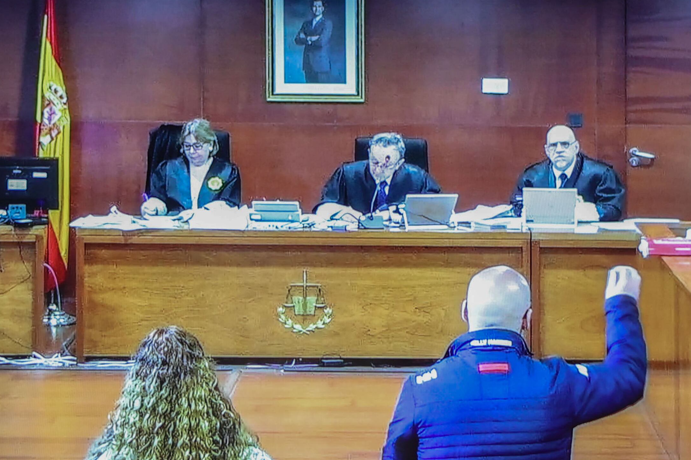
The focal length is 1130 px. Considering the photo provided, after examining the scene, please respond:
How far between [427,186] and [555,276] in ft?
1.49

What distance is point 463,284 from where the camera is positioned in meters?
2.46

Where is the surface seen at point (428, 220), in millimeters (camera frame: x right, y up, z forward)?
(200, 21, 2773)

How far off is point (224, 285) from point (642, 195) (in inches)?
36.5

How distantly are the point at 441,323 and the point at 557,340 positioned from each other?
241 millimetres

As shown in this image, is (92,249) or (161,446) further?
(92,249)

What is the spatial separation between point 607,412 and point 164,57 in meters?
1.17

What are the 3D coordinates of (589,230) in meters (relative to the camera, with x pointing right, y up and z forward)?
(0.52, 0.00, 2.44)

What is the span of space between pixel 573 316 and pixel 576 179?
33cm

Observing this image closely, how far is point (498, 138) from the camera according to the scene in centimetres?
256

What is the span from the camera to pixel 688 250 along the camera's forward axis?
2.38 metres

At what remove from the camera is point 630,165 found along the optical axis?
2428 mm

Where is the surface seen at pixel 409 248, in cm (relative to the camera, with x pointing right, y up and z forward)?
(15, -5, 271)

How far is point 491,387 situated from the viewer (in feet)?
7.33

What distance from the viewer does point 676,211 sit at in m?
2.40

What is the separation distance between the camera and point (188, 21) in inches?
94.6

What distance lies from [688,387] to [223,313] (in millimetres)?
994

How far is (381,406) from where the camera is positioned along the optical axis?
2.28 m

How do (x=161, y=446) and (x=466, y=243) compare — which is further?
(x=466, y=243)

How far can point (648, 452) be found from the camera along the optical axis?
7.50ft

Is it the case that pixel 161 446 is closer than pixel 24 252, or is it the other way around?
pixel 161 446
